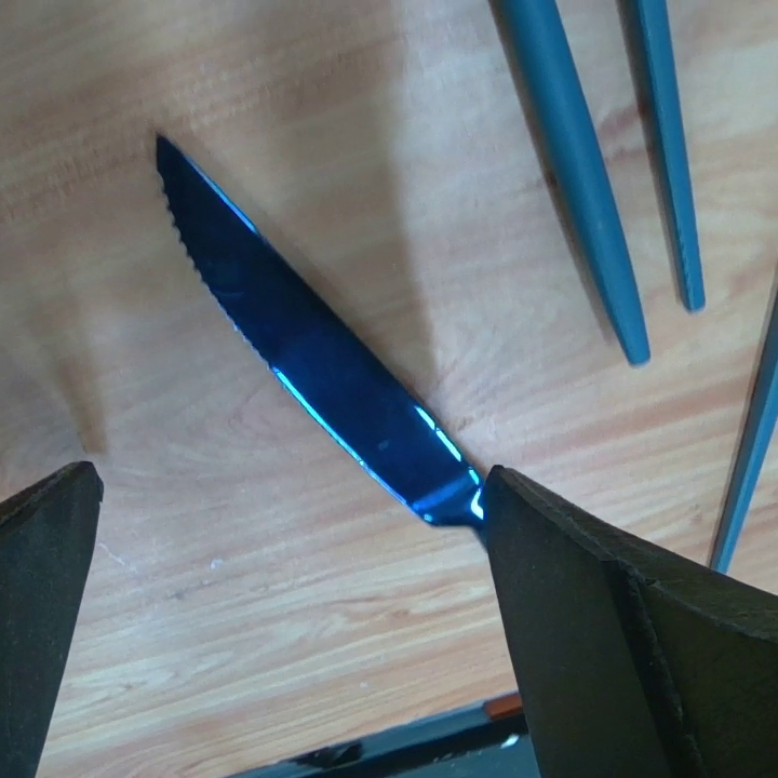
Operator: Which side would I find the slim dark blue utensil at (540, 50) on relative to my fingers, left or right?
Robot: It's right for the slim dark blue utensil at (540, 50).
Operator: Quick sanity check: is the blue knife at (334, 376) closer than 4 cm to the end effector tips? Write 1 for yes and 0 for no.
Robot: 1
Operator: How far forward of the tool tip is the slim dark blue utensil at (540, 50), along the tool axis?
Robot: It's 3.4 cm.
